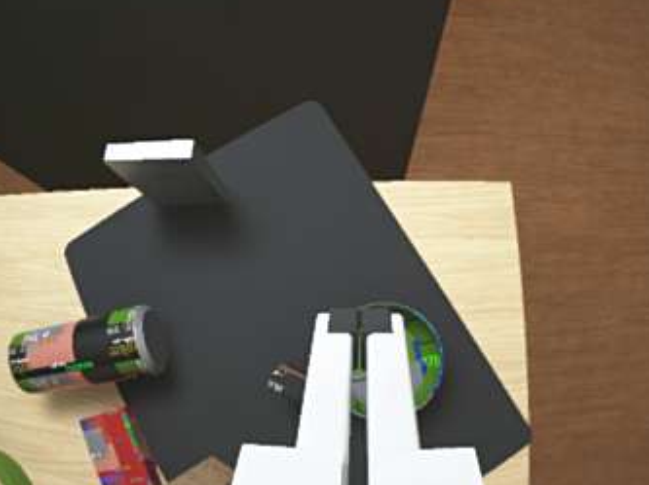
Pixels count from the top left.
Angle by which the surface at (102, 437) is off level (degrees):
0°
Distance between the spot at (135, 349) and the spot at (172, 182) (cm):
12cm
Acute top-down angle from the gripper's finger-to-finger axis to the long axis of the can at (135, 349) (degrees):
15°
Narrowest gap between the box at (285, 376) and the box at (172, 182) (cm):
14cm
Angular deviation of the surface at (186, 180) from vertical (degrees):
0°
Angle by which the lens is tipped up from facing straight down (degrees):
15°
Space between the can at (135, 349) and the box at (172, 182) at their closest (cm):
9cm
